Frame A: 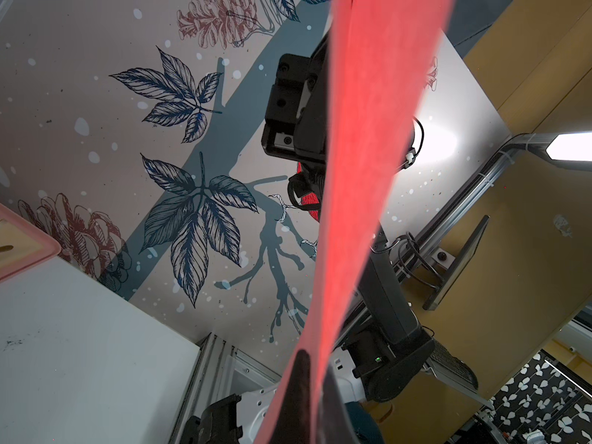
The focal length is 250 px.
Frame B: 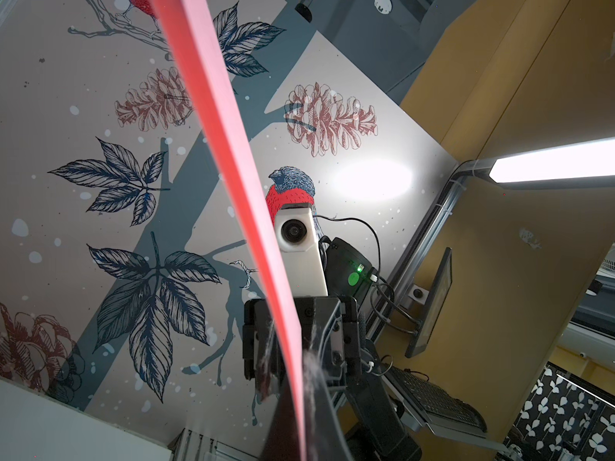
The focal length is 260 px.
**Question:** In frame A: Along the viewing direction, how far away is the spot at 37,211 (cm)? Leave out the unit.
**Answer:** 59.7

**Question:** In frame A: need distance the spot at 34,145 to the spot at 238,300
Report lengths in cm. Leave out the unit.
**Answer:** 55.6

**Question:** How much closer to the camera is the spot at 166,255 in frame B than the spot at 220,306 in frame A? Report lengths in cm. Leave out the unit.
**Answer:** 11.7

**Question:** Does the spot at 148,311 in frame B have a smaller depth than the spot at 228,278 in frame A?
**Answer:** yes

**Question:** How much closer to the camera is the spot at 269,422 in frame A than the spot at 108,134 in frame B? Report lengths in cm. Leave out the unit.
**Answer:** 45.7

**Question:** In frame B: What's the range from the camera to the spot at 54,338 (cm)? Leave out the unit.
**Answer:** 54.5

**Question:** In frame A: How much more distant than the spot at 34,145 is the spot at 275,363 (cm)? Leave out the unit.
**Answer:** 20.0

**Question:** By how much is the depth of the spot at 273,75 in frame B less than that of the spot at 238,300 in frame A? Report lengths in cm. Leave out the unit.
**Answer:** 10.8

